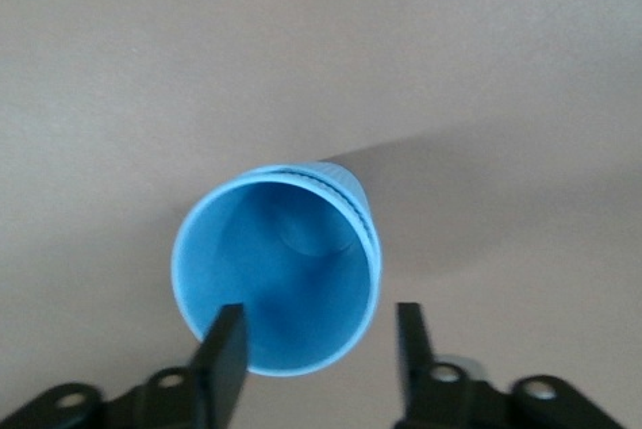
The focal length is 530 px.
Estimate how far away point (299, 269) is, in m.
0.28
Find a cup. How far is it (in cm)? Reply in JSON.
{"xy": [273, 279], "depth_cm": 26.0}
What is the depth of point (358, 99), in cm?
31.8
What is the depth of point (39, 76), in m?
0.34
